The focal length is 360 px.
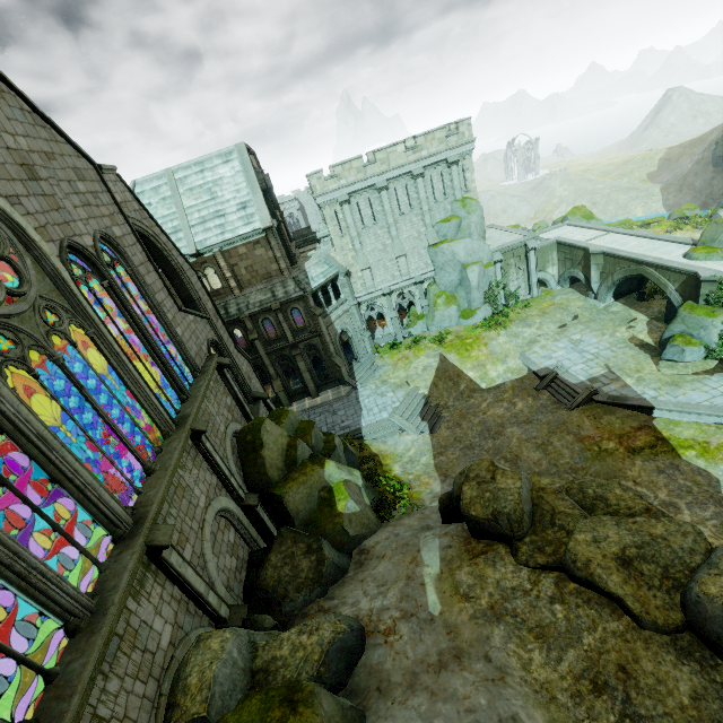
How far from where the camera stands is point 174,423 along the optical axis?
44.3ft

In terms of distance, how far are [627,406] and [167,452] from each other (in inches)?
977

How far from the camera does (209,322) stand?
2106 centimetres

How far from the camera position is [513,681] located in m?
8.18

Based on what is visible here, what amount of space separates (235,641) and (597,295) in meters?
35.6

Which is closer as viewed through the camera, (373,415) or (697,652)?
(697,652)

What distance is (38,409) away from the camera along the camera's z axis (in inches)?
653

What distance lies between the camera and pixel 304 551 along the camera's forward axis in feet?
44.9

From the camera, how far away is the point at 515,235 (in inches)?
1400

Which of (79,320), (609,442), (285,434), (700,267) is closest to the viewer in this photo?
(79,320)

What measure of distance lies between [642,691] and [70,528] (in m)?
24.4

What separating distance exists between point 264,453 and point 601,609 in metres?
13.9

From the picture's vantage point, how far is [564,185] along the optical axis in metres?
78.4

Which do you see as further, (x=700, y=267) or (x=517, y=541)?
(x=700, y=267)

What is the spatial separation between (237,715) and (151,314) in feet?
45.9

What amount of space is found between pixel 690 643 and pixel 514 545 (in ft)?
13.9

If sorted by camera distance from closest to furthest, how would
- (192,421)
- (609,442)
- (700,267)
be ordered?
(192,421), (609,442), (700,267)

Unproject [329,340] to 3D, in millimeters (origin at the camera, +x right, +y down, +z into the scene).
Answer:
(-2771, -1799, 31109)

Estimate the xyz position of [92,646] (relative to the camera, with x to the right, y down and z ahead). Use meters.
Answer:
(-5.27, 5.58, 7.07)

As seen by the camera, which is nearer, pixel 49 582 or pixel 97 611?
pixel 49 582

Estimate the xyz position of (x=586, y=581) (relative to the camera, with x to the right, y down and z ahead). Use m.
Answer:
(6.00, 5.85, 9.62)

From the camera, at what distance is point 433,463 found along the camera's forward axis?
923 inches

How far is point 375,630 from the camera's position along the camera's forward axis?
401 inches
